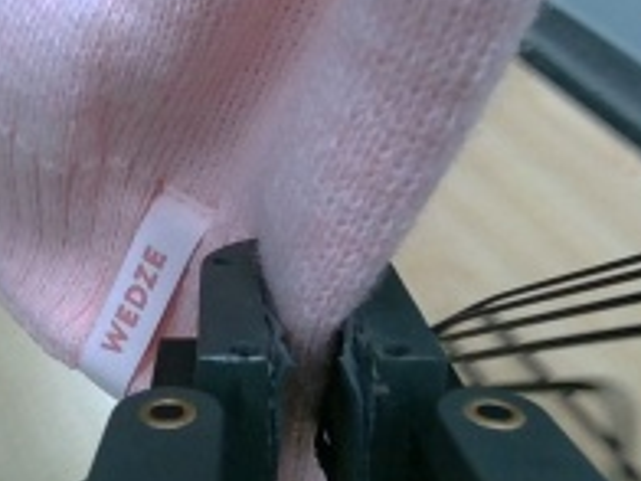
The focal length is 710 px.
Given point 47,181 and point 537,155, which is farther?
point 537,155

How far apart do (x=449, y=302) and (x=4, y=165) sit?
0.289 meters

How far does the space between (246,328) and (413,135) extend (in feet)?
0.096

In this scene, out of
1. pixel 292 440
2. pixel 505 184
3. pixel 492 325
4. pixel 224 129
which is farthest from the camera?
pixel 505 184

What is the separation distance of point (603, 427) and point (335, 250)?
306 mm

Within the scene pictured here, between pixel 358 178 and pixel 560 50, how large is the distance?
5.367ft

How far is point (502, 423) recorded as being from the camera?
7.1 centimetres

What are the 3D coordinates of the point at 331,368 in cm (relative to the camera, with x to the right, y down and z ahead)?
(0.1, 1.6, 9.2)

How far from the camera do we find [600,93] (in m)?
1.518

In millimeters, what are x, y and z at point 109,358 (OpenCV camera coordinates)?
(-45, 25, 148)

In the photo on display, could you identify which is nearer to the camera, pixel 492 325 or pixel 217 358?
pixel 217 358

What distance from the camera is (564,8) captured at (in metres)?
1.561

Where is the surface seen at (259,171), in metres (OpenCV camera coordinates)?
(-0.009, -0.010, 0.106)

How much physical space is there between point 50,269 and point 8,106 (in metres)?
0.041

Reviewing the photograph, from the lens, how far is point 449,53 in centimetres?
7.5

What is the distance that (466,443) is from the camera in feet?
0.220

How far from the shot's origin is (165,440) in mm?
64

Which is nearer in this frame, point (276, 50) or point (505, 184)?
point (276, 50)

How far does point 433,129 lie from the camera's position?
80mm

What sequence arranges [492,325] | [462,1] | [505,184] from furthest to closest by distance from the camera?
[505,184] → [492,325] → [462,1]

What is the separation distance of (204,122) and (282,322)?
43 millimetres

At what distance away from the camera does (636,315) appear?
15.66 inches

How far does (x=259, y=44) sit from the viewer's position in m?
0.107
